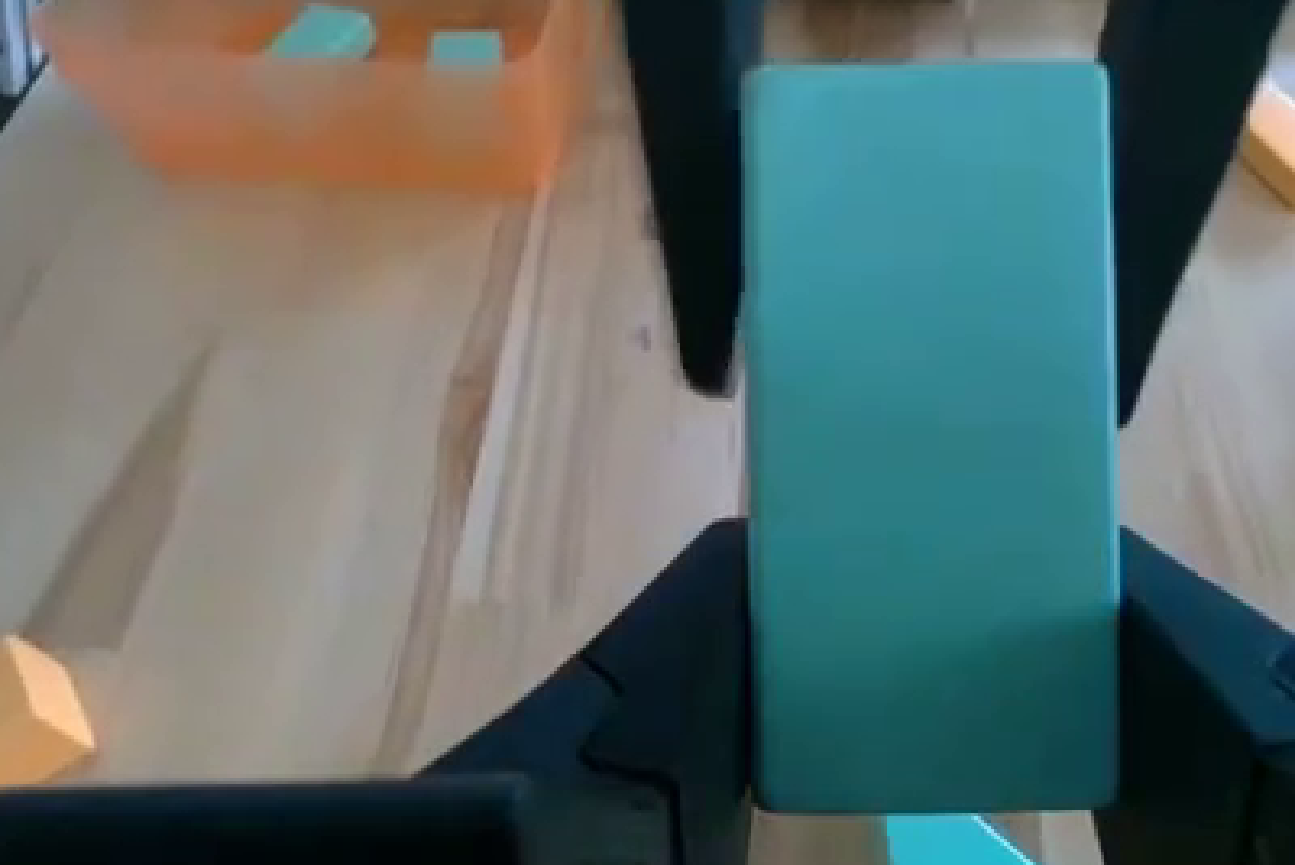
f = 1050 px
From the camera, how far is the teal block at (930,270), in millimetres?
Its depth is about 83 mm.
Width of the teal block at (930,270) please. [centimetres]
It measures about 2.9 cm.
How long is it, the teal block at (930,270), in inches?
I'd say 2.3 in.
